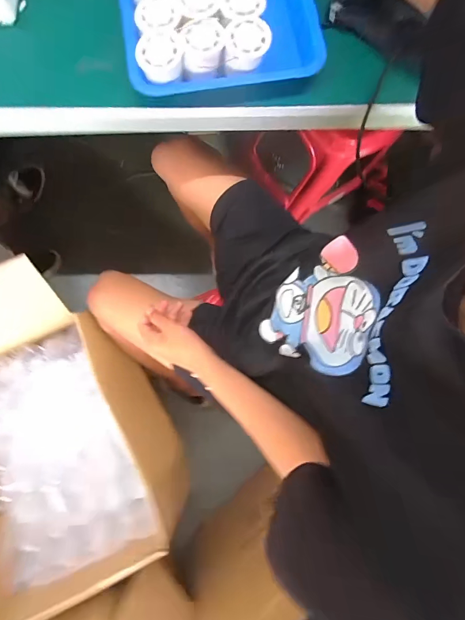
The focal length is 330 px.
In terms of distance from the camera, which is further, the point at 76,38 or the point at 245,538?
the point at 245,538

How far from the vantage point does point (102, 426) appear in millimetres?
777

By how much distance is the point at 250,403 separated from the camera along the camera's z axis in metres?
0.480

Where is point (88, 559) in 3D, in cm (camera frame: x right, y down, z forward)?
(-32.4, 52.8, 78.5)

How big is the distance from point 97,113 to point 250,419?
0.467m

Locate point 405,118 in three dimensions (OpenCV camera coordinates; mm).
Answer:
(250, -288, 498)

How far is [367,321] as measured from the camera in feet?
1.267

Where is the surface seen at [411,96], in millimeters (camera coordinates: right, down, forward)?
(239, -294, 455)

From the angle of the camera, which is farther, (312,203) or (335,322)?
(312,203)

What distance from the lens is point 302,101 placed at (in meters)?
0.448

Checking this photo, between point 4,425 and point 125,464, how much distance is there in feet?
0.910

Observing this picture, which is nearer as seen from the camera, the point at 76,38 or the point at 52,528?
the point at 76,38

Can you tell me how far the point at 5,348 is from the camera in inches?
27.70

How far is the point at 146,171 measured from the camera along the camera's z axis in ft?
3.453

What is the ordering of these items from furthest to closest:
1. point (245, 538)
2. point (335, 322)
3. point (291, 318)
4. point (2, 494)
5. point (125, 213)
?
point (125, 213) > point (245, 538) > point (2, 494) > point (291, 318) > point (335, 322)

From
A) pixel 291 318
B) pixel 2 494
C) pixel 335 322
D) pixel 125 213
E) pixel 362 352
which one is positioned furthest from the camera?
pixel 125 213

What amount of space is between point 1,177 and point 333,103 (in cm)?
92.8

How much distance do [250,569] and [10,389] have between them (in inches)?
25.70

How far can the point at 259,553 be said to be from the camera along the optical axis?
85.3 cm

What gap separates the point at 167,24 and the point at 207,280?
0.813 meters

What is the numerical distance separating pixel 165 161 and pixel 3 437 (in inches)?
26.91

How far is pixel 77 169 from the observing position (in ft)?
3.138

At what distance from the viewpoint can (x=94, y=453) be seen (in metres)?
0.765
